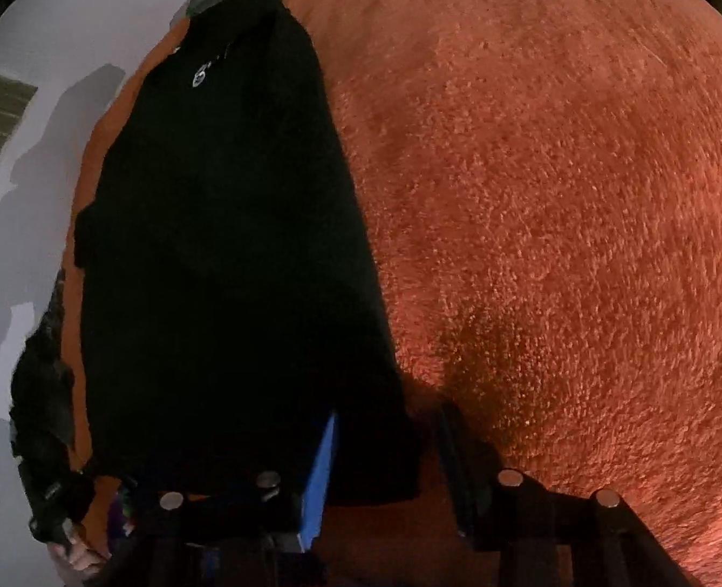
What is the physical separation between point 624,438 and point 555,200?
0.293ft

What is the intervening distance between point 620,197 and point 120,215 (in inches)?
9.70

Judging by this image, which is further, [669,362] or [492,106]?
[492,106]

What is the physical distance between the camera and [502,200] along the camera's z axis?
11.4cm

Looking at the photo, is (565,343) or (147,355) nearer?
(565,343)

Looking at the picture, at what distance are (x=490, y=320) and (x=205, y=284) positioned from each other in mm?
122

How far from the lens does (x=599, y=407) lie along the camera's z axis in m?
0.09

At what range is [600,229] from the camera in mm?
94

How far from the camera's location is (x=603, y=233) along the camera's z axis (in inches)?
3.67

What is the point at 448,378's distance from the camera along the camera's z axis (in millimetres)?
114

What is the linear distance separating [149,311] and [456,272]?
146 mm

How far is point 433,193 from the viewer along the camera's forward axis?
0.13 metres

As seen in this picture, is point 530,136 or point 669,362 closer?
point 669,362

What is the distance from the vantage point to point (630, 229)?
8.8 cm

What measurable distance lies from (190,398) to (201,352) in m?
0.02

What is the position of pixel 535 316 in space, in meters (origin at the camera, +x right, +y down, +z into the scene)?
(0.059, 0.007, 0.102)

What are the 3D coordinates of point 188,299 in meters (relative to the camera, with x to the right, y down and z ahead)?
(-0.082, 0.001, 0.143)

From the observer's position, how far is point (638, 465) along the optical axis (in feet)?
0.24

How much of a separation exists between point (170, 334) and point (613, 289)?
0.19 m

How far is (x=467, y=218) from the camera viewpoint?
0.395 ft

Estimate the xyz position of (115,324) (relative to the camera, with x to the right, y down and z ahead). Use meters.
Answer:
(-0.137, 0.013, 0.147)
